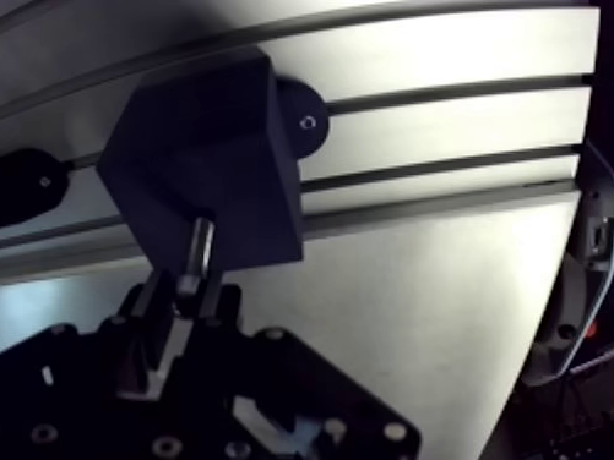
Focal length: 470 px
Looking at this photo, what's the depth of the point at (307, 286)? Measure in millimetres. roughly 332 mm
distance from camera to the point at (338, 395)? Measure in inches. roughly 4.0 in
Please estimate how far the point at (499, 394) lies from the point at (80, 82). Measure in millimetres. roughly 494 mm
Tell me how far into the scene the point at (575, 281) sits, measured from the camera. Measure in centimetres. roughly 33.6 cm
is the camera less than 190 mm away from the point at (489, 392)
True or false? false
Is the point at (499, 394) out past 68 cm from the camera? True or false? false
